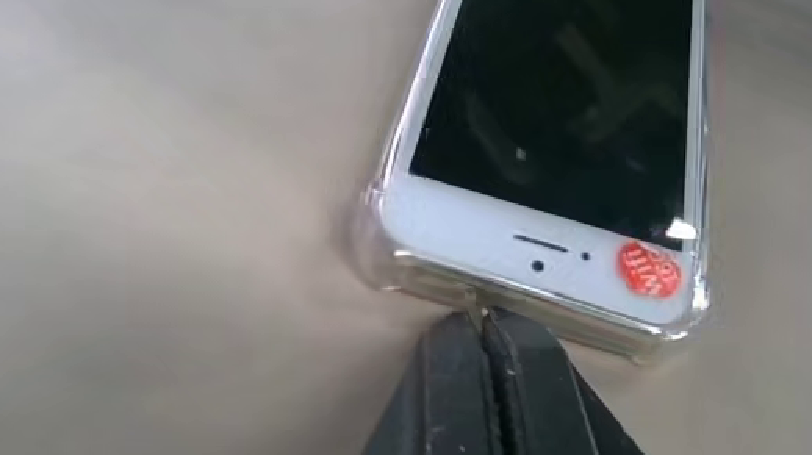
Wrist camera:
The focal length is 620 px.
Would cropping away the left half of the photo leave the white smartphone in it?
yes
If air were blown at the white smartphone from the photo's middle outward, which way would the white smartphone be pushed, right or left?
right
